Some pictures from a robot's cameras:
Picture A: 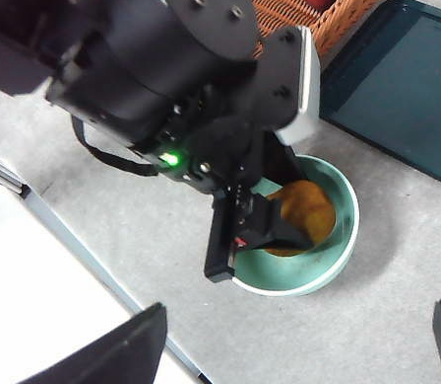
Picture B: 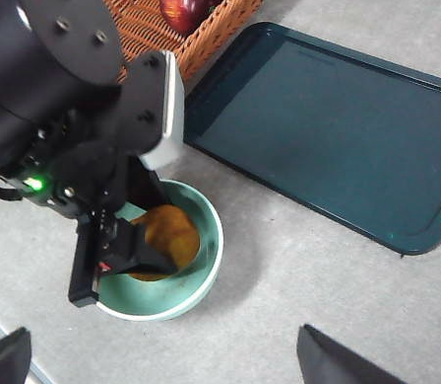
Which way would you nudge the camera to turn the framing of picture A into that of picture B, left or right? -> Right
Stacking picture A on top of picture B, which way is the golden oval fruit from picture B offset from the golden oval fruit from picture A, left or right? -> Left
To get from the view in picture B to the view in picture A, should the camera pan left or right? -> Left
